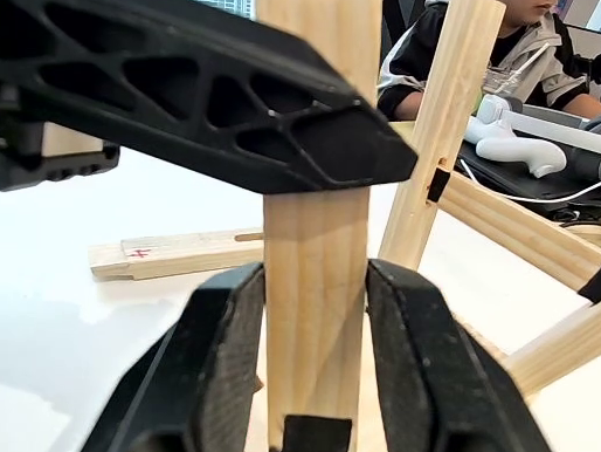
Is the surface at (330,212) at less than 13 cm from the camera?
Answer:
yes
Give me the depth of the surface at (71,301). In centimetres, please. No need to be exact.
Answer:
Approximately 27 cm.
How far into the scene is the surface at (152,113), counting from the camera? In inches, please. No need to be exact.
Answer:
The surface at (152,113) sits about 3 in away.
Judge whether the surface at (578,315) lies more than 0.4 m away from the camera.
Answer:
no
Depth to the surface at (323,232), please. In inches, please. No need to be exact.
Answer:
That's 4 in.
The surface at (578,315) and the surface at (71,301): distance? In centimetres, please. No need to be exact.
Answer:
Straight line: 33 cm.
